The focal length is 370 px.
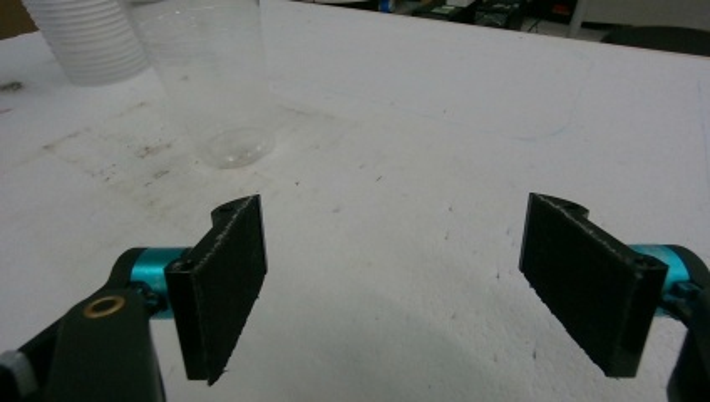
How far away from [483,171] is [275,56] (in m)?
0.242

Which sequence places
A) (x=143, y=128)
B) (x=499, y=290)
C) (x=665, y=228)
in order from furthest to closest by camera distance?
1. (x=143, y=128)
2. (x=665, y=228)
3. (x=499, y=290)

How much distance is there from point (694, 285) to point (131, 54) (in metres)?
0.392

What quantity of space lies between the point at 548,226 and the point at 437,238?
0.077 meters

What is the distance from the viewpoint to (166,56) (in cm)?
17.2

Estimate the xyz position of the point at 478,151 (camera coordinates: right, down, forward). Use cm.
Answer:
(7.3, -2.9, 21.6)

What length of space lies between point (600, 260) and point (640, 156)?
6.97 inches

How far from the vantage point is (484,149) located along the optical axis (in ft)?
0.711

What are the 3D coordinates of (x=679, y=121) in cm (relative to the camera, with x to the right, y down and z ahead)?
(20.7, -5.0, 23.1)

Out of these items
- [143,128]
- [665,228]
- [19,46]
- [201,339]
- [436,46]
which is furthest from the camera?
[19,46]

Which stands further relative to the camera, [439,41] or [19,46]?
[19,46]

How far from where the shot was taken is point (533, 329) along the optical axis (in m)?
0.131

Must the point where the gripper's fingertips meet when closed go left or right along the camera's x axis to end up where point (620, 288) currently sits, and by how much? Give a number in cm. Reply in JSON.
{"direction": "right", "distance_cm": 4.1}

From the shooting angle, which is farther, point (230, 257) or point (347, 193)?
point (347, 193)

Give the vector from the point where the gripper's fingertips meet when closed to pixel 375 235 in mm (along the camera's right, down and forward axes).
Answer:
(1, 10, 57)

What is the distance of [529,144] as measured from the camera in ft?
0.716

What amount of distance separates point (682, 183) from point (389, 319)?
0.172 meters

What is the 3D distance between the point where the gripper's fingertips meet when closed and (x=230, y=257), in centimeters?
4.9

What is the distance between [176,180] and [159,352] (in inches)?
4.69

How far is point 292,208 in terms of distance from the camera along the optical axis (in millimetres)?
186

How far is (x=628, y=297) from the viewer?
0.218 feet

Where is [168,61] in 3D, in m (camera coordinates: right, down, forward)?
(-0.090, -0.067, 0.174)

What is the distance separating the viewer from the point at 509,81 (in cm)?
28.5

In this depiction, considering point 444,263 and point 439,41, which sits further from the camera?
point 439,41

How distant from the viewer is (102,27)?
11.62 inches

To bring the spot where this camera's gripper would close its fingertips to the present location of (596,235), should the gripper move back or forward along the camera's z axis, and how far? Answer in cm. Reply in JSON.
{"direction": "back", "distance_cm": 3.7}

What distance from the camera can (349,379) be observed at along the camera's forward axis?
0.121 m
